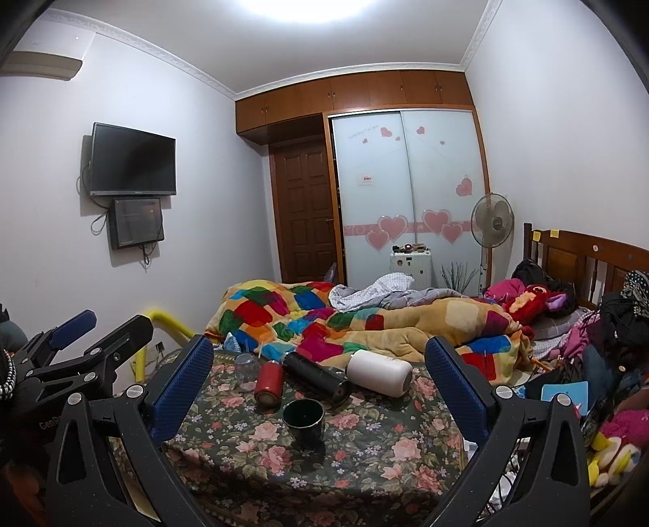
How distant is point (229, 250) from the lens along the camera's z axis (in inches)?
92.92

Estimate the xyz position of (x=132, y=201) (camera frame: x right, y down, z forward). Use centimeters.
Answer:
(-109.7, -40.1, 116.4)

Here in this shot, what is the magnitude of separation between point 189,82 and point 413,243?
257.8 centimetres

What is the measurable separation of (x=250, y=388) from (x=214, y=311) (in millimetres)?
1662

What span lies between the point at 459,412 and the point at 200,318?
2087 mm

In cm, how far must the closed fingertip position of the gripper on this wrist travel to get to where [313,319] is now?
101.5

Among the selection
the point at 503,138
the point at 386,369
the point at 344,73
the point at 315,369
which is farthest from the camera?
the point at 344,73

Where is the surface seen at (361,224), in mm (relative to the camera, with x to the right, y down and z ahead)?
(432, -416, 2348)

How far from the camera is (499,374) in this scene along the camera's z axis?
1.891ft

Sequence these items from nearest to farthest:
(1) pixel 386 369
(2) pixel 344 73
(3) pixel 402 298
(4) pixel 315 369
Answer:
1. (1) pixel 386 369
2. (4) pixel 315 369
3. (3) pixel 402 298
4. (2) pixel 344 73

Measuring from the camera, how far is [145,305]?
133.0cm

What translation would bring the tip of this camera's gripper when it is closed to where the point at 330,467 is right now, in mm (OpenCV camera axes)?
(23, 302, 198)

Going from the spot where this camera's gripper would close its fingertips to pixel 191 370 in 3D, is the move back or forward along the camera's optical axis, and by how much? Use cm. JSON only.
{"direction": "back", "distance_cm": 3.3}

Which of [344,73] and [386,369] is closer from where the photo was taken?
[386,369]

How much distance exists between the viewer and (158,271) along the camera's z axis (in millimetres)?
1461

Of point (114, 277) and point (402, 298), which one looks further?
point (114, 277)

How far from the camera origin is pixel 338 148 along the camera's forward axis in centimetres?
224.7

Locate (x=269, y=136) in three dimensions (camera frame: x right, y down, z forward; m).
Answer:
(-0.564, -1.592, 2.698)

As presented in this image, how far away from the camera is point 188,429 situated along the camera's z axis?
0.418 m

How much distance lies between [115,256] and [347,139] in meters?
2.184

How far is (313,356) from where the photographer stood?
32.70 inches

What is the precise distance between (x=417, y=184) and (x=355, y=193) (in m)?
0.605

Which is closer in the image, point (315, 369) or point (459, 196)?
point (315, 369)

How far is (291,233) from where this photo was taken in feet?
10.437

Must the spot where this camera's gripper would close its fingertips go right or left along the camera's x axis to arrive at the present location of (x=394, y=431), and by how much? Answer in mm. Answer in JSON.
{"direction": "right", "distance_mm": 146}

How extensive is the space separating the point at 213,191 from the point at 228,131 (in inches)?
30.06

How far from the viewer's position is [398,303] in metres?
1.015
